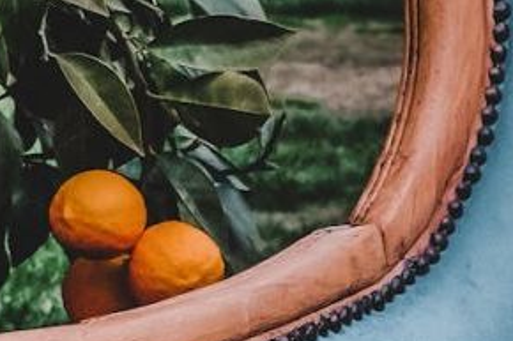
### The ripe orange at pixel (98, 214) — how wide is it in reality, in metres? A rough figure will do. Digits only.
0.06

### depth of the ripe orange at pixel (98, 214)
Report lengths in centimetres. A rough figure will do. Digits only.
125

